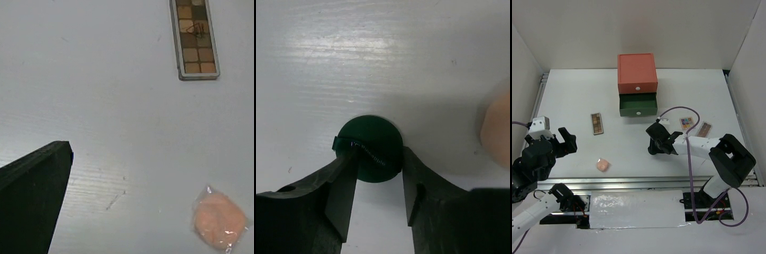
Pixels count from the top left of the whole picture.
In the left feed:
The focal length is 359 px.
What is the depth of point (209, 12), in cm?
48.1
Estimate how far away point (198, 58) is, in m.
0.459
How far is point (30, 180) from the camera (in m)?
0.112
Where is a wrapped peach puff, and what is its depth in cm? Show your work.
Pixel: (218, 218)
Edge pixels: (196, 205), (240, 236)
Span in the image = √((240 − 196)² + (236 − 205)²) = 54 px
Real span ≈ 6.1 cm
Distance from the camera = focal length × real span ÷ span in the image = 359 × 6.1 ÷ 54 = 40.6 cm
